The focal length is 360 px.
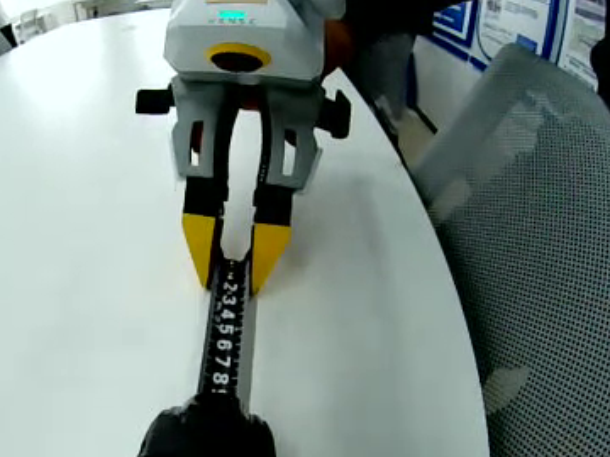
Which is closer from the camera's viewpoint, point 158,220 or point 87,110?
point 158,220

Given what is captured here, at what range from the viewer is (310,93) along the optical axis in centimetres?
21.0

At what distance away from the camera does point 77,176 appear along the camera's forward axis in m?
0.303

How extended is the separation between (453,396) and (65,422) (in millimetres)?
234

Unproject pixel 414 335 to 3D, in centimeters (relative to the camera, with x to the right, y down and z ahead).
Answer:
(7.6, 6.7, 22.8)

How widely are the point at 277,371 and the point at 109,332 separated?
0.105m

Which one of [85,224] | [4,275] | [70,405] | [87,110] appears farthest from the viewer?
[87,110]

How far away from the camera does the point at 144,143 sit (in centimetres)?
35.9

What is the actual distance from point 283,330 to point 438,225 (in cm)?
21.4

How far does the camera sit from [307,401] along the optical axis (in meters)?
0.181

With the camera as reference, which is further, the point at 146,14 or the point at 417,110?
the point at 417,110

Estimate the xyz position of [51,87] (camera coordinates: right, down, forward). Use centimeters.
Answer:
(-43.9, -30.4, 52.6)

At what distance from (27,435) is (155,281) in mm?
130

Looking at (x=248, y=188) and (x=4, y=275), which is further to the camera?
(x=248, y=188)

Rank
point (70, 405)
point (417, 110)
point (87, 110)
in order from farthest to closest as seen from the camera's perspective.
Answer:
point (417, 110) → point (87, 110) → point (70, 405)

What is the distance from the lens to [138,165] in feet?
1.067

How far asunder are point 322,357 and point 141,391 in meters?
0.107

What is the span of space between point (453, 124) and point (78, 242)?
1.219ft

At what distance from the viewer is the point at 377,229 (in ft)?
0.991

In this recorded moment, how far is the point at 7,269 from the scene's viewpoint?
0.681 ft

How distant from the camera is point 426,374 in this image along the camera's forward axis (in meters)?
0.208

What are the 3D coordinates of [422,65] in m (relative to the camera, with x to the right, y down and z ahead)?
(0.978, -1.307, 2.531)

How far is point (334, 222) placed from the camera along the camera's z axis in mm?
298
